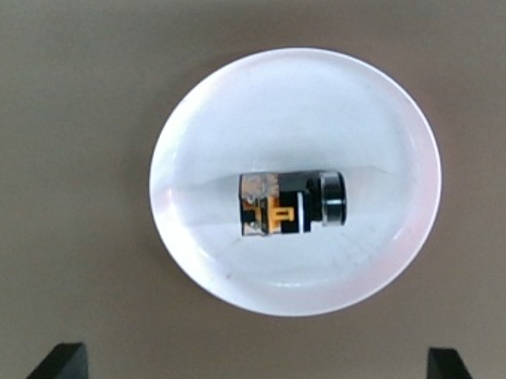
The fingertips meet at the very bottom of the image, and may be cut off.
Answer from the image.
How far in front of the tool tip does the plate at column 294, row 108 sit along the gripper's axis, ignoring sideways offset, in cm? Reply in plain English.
Ignoring sideways offset, the plate at column 294, row 108 is ahead of the fingertips along the gripper's axis by 21.0 cm.
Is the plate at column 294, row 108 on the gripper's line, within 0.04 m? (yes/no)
no
